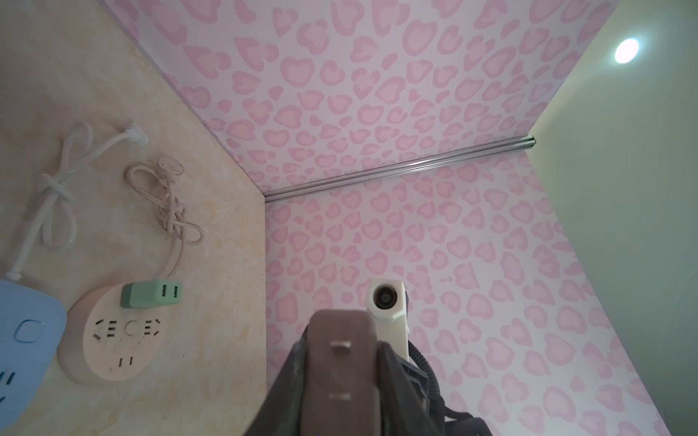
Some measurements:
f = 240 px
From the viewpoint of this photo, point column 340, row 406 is 3 inches away.
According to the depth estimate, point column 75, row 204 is 11 inches from the camera.
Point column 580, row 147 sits 49 inches from the camera.
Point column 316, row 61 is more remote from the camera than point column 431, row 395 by 13 inches.
